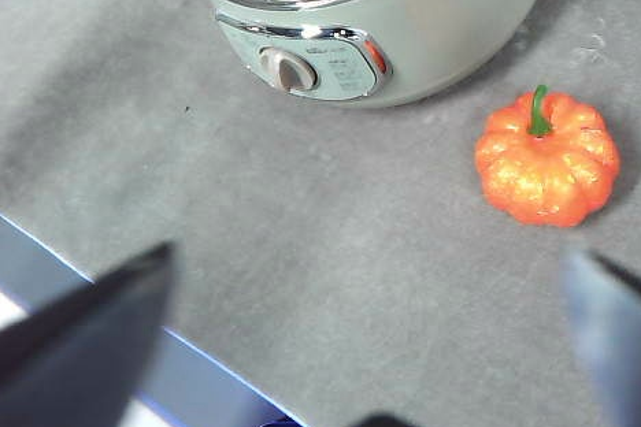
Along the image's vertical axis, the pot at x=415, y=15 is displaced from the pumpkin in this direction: up.
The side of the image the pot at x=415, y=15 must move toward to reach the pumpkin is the right.
